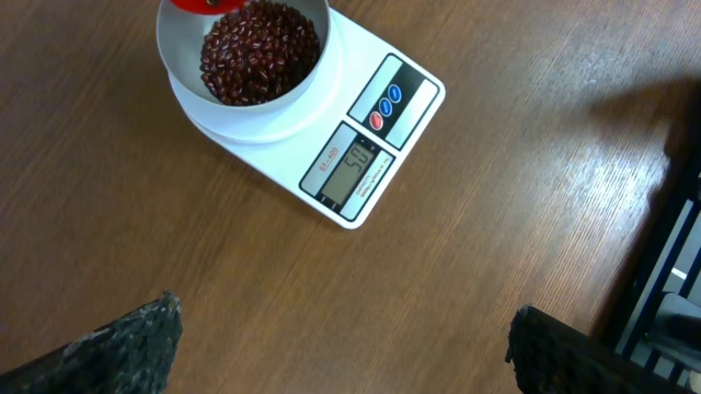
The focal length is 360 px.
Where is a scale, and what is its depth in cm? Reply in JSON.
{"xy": [330, 146], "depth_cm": 29.9}
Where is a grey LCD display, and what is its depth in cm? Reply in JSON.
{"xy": [356, 160], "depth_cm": 30.1}
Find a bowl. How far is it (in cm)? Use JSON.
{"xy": [183, 27], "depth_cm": 27.2}
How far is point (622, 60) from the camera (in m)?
0.330
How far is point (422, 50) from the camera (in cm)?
33.1
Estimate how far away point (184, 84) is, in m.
0.256
